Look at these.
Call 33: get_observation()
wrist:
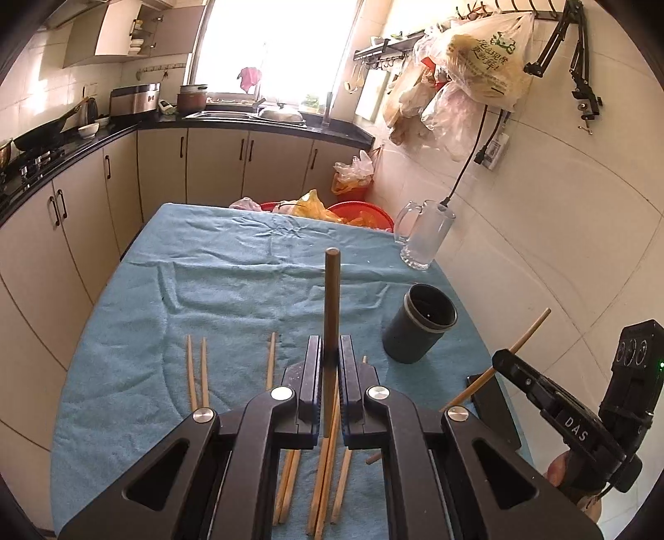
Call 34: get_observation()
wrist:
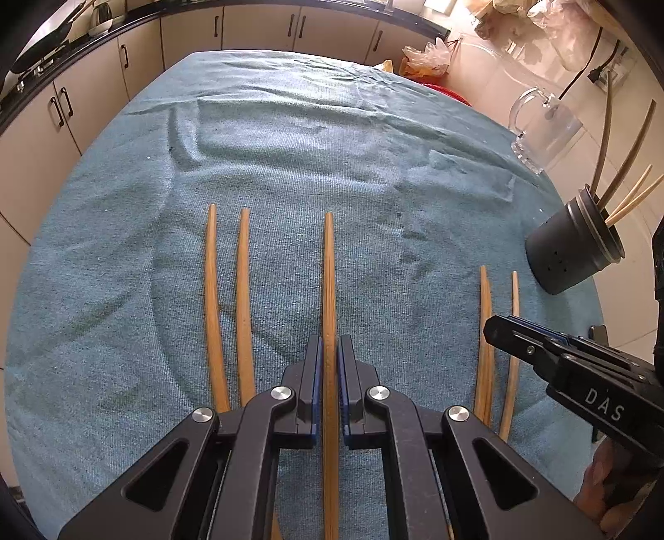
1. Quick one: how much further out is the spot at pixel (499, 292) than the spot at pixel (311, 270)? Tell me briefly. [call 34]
That's about 3.0 cm.
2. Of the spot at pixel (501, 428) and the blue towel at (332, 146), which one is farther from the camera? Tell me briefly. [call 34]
The blue towel at (332, 146) is the farther one.
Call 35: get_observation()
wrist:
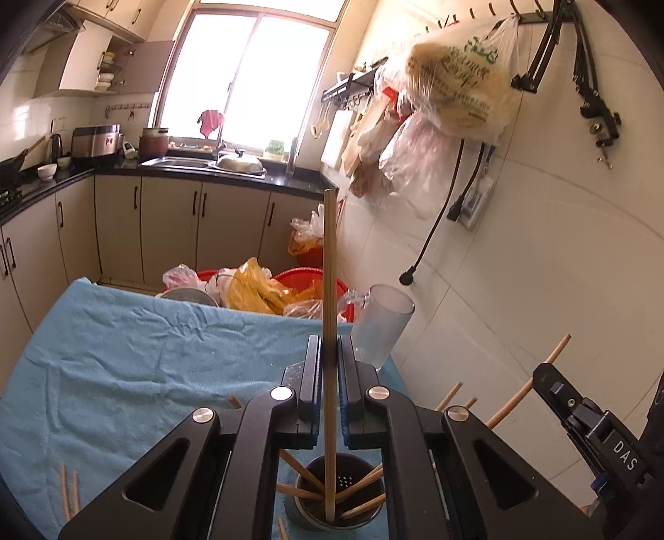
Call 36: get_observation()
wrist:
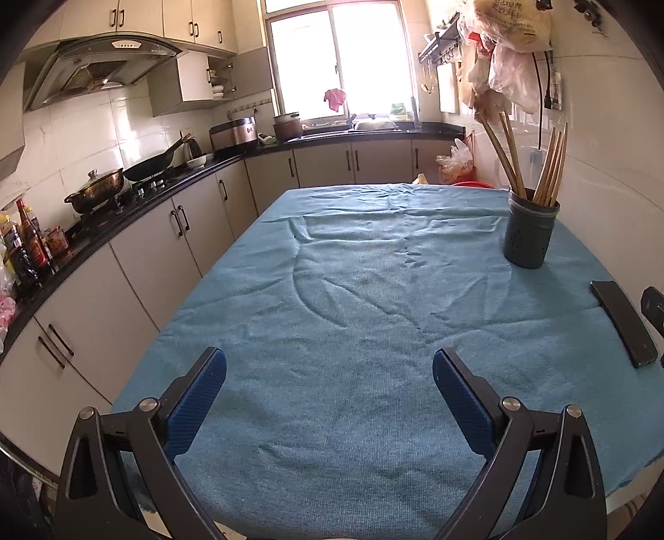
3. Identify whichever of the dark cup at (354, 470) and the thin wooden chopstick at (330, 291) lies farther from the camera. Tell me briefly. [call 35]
The dark cup is farther.
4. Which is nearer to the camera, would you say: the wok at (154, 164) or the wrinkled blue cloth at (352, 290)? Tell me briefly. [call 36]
I'd say the wrinkled blue cloth.
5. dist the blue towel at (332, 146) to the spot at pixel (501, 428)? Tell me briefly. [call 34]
25.4 cm
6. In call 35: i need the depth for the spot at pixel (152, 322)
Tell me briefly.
36.1 cm.
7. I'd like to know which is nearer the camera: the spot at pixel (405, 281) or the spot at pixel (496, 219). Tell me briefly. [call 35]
The spot at pixel (496, 219).
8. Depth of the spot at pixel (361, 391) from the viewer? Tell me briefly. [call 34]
That's 8.0 cm.
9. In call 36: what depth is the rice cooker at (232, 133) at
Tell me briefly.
I'd estimate 138.8 cm.
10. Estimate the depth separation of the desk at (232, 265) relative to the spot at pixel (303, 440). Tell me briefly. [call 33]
By about 34.9 cm.
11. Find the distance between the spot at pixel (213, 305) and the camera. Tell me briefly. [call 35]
Approximately 72.1 cm.
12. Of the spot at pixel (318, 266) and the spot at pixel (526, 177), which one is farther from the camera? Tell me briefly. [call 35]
My answer is the spot at pixel (318, 266).
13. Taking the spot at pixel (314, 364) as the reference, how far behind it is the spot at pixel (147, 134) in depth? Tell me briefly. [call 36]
About 95.1 cm.
